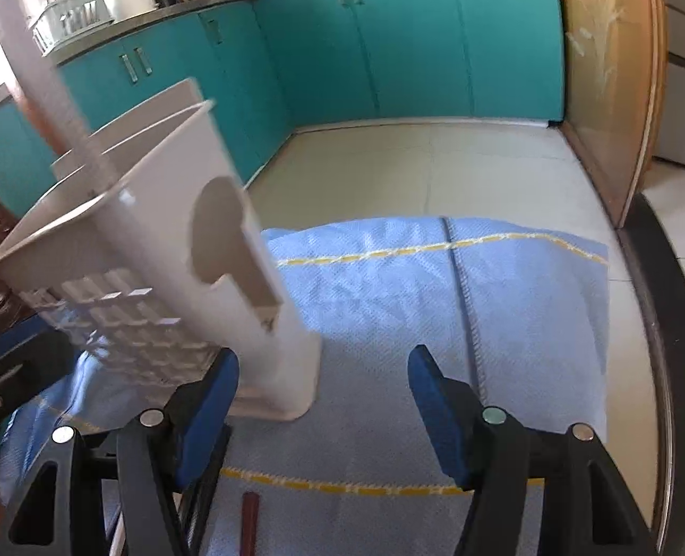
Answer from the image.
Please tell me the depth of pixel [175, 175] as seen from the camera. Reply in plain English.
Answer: The camera is separated from pixel [175, 175] by 8.8 cm.
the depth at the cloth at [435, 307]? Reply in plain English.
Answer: Looking through the camera, the cloth at [435, 307] is about 19.2 cm away.
